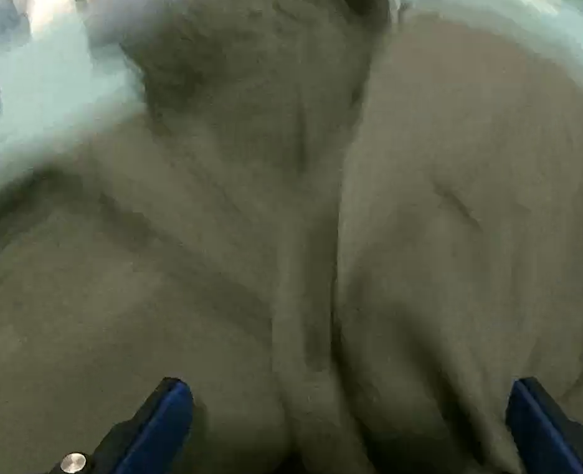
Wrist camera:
point [157, 448] vs point [307, 304] farther ... point [307, 304]
distance camera to point [207, 78] (inches) ... 9
sensor-to-point [255, 76] distance (inches) ... 8
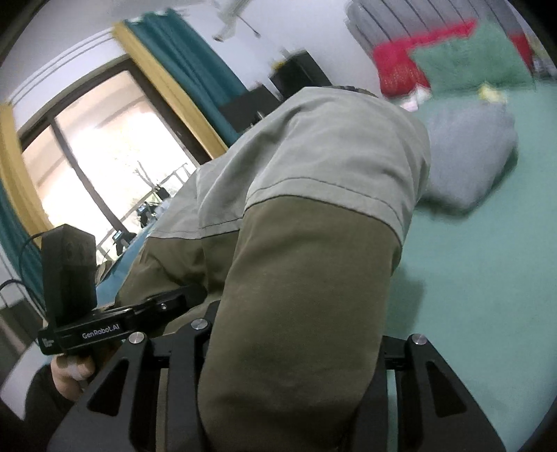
point [430, 202] vs point [260, 46] farther ... point [260, 46]
distance camera to point [375, 269] (inches) ... 3
sensor-to-point [400, 82] distance (inches) ... 34
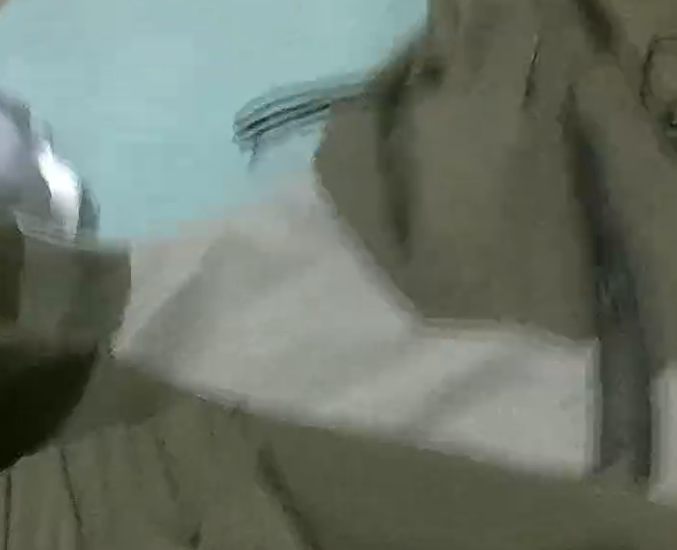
point [124, 98] vs point [434, 483] farther ... point [124, 98]
distance camera to point [353, 484] (inches) ... 5
sensor-to-point [232, 189] distance (inches) ... 9
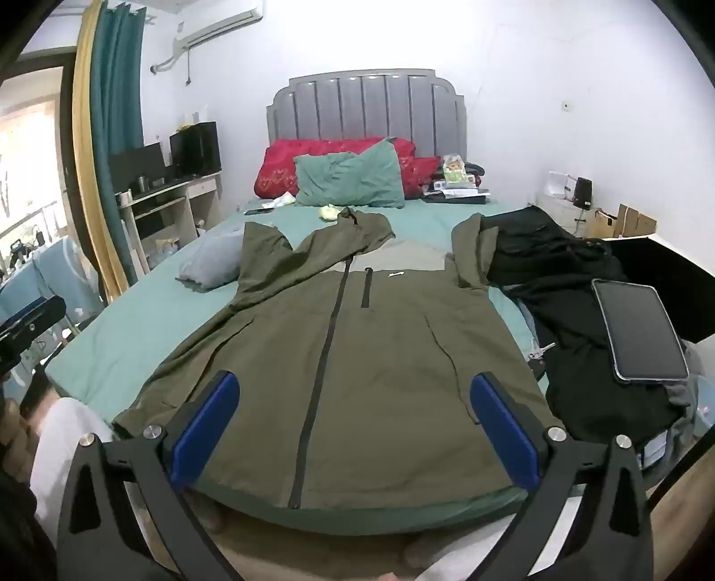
point [533, 170] vs point [481, 460] farther ... point [533, 170]
distance camera to point [352, 72] (inches) ... 57
sensor-to-point [297, 77] distance (inches) ... 59
